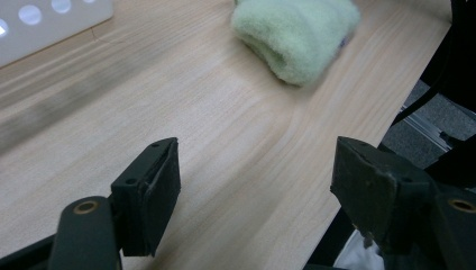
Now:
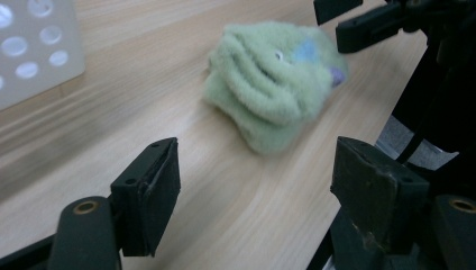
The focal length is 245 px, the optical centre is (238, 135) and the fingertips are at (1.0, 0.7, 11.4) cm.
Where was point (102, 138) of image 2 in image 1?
[135, 74]
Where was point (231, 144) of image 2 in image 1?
[262, 81]
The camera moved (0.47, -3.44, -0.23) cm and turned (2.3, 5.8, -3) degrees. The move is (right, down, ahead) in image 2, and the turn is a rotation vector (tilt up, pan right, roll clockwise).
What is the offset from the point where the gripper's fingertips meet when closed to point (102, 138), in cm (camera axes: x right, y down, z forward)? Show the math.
Same point in image 1: (135, 74)
Lens distortion: small
Corrected for the turn = (135, 74) rotated by (-2.3, -5.8, 3) degrees = (109, 75)
Shift in y = 75 - 138 = -63 px
Pixels from centre = 75 - 135 = -60 px
Depth = (focal length × move down - pixels from centre × move ahead) / shift = (245 × (-3.44) - (-60) × (-0.23)) / (-63) = (-842.8 - 13.8) / (-63) = -856.6 / (-63) = 13.6 cm
Right of the camera = (x - centre x) × depth / focal length = (102 - 238) × 13.6 / 245 = -7.5 cm
Down from the camera = (y - centre y) × depth / focal length = (138 - 135) × 13.6 / 245 = 0.2 cm
Offset = (right, down, depth) - fingertips = (-7.5, 0.2, 13.6) - (1.0, 0.7, 11.4) = (-8.5, -0.5, 2.2) cm
Between the fingers? no
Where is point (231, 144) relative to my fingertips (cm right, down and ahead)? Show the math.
Same point in image 1: (262, 81)
Lens distortion: small
Corrected for the turn = (262, 81) rotated by (-2.3, -5.8, 3) degrees = (240, 92)
Shift in y = 92 - 144 = -52 px
Pixels from centre = 92 - 135 = -43 px
Depth = (focal length × move down - pixels from centre × move ahead) / shift = (245 × (-3.44) - (-43) × (-0.23)) / (-52) = (-842.8 - 9.89) / (-52) = -852.69 / (-52) = 16.4 cm
Right of the camera = (x - centre x) × depth / focal length = (231 - 238) × 16.4 / 245 = -0.5 cm
Down from the camera = (y - centre y) × depth / focal length = (144 - 135) × 16.4 / 245 = 0.6 cm
Offset = (right, down, depth) - fingertips = (-0.5, 0.6, 16.4) - (1.0, 0.7, 11.4) = (-1.5, -0.1, 5.0) cm
Between the fingers? no
